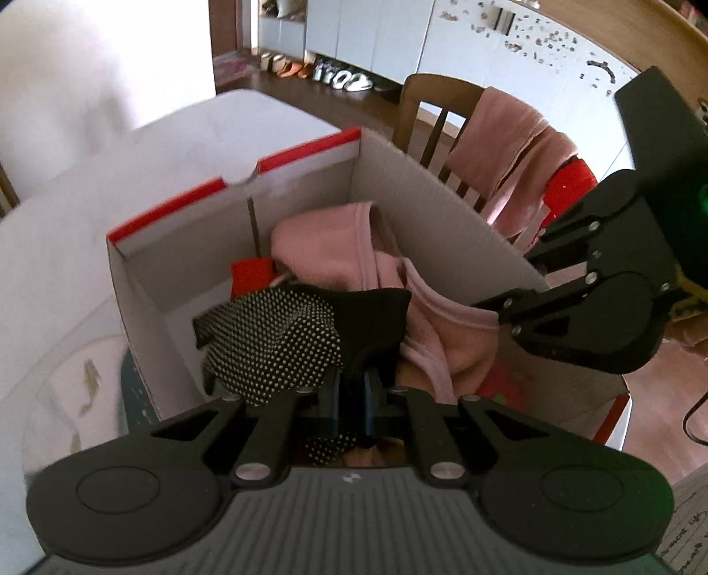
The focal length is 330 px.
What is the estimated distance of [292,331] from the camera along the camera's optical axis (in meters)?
0.17

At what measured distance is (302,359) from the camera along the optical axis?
6.19 inches

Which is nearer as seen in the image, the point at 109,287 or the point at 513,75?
the point at 109,287

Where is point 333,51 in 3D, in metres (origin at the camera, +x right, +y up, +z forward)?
(-0.127, 1.773, 1.957)

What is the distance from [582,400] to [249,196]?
27.2 centimetres

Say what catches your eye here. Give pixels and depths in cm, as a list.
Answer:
- white cardboard box [398, 186]: 24.8 cm
- wooden chair [452, 89]: 55.7 cm
- pink fleece garment [336, 248]: 20.4 cm

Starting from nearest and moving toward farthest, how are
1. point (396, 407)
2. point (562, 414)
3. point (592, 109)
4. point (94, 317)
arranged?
point (396, 407), point (562, 414), point (94, 317), point (592, 109)

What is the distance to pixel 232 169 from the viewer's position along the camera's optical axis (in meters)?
0.36

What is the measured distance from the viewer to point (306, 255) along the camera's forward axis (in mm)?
207

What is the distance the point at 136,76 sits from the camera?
778 millimetres

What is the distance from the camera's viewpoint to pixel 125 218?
30.2 centimetres

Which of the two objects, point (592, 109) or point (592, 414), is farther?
point (592, 109)

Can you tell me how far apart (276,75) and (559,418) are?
9.443ft

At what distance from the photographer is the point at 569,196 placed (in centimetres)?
46.5

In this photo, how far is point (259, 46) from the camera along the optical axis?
7.642 ft

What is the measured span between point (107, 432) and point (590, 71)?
1915 mm

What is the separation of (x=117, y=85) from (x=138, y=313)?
1131mm

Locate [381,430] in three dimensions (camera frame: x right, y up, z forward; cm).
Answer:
(0.9, -4.0, 9.2)
